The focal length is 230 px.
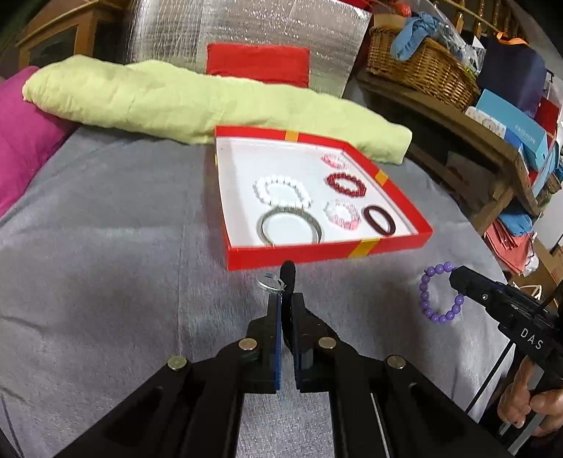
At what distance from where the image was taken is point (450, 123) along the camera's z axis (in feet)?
1.576

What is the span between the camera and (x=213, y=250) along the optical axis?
7.70 inches

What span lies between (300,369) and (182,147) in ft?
1.191

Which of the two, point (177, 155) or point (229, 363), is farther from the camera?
point (177, 155)

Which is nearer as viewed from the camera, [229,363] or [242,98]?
[229,363]

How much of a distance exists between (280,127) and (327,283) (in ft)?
1.027

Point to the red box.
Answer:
(319, 249)

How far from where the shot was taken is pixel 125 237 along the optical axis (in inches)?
6.98

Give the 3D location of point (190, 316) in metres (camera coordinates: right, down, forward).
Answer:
(-0.066, 0.062, 0.144)

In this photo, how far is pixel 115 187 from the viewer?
0.727ft

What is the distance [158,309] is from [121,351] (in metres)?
0.045

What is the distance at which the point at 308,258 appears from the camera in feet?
0.664

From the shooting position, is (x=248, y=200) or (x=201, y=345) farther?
(x=248, y=200)

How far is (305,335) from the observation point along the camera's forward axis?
0.267 feet

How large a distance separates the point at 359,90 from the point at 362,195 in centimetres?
93.9

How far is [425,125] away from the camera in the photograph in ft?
2.668

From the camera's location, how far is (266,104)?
1.226 feet

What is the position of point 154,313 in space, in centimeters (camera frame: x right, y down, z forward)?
(-9.4, 6.0, 13.7)
